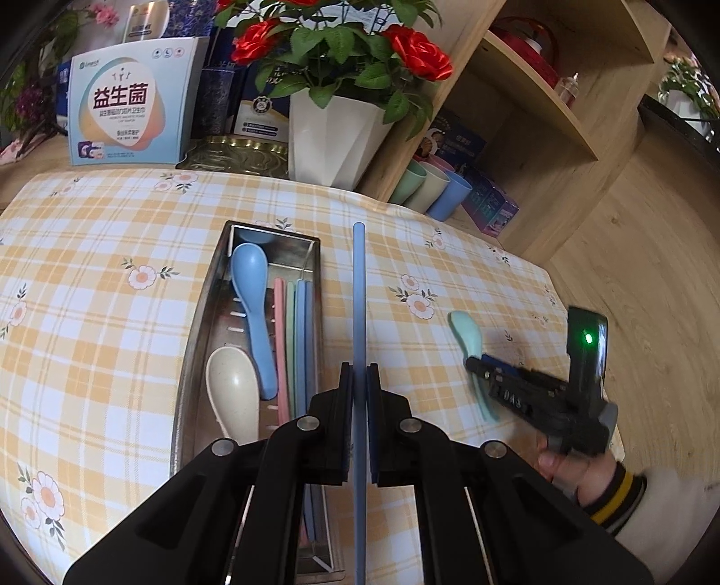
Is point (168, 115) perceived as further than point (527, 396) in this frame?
Yes

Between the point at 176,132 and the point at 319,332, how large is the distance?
0.424 metres

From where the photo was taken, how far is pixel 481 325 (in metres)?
0.357

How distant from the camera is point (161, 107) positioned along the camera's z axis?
275mm

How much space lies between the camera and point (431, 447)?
0.064 metres

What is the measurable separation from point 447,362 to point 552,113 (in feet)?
1.790

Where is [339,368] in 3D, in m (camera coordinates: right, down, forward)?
(-0.016, 0.060, 0.234)

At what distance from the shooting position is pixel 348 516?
155mm

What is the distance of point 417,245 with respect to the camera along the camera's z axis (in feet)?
1.381

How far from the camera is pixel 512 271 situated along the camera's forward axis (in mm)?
534

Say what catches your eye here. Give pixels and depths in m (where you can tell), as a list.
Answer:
- cream spoon [231,396]: 0.163 m
- brass tray [238,155]: 0.448 m
- blue-and-white box [126,117]
- green spoon [465,330]: 0.315 m
- metal utensil tray [197,315]: 0.168 m
- blue chopstick [358,288]: 0.148 m

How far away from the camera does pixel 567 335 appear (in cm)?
17.0

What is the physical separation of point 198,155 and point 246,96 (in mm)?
179

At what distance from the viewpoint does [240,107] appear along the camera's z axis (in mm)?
455

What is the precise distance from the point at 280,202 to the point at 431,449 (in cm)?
35.6

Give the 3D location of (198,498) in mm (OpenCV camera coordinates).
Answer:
(-36, 45, 43)

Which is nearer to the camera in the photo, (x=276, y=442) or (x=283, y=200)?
(x=276, y=442)

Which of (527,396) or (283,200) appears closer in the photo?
(527,396)
